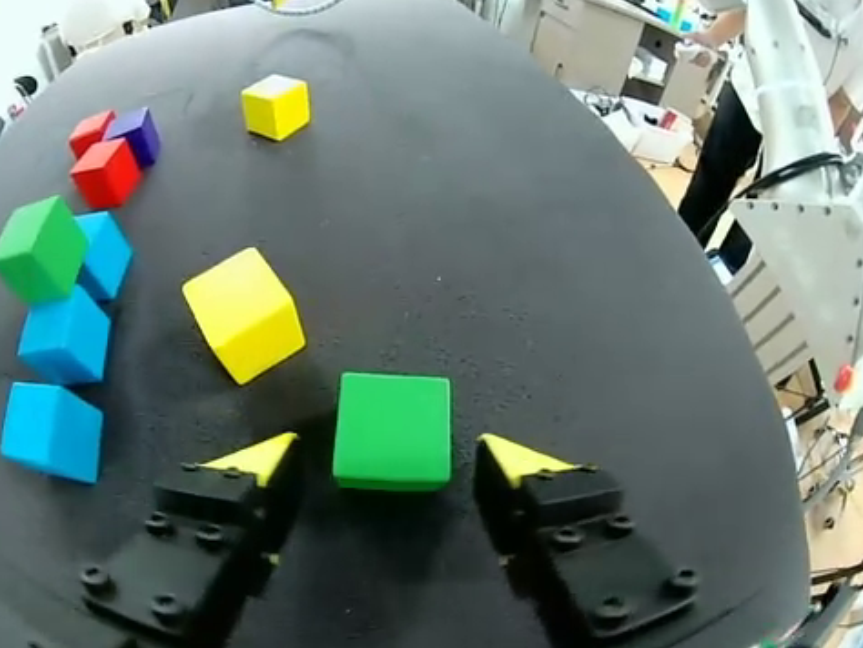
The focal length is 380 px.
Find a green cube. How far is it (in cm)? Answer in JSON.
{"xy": [392, 446], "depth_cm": 9.4}
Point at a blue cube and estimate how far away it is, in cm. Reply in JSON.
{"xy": [68, 332], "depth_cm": 10.6}
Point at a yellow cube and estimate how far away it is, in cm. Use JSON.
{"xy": [243, 306], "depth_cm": 11.4}
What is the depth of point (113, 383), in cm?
12.6
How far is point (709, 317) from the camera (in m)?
0.157
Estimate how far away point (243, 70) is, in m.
0.292
